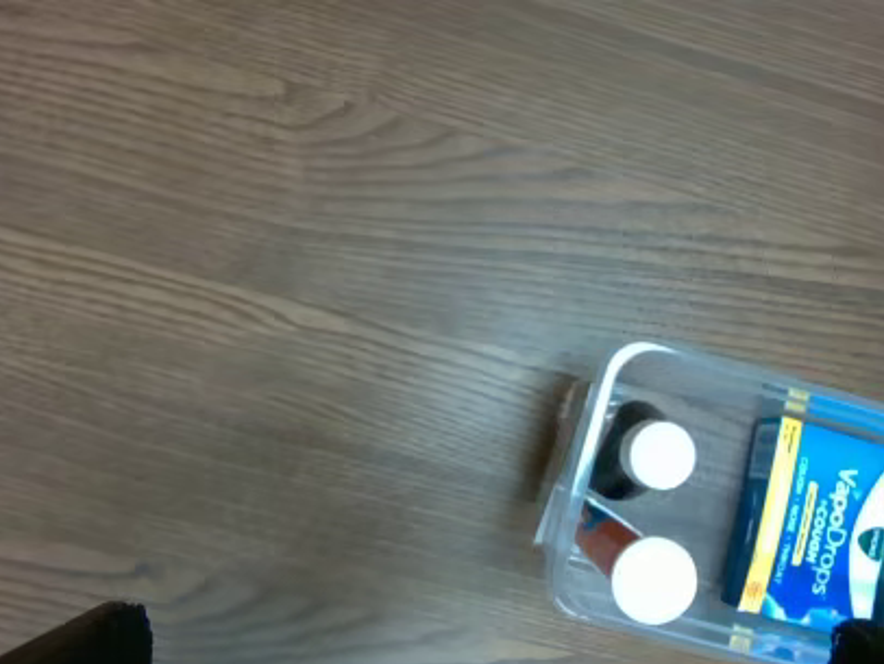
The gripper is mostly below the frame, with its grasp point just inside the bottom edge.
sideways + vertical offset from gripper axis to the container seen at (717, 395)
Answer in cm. 14.0cm to the right / 11.8cm down
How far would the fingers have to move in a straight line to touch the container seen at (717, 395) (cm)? 36.5cm
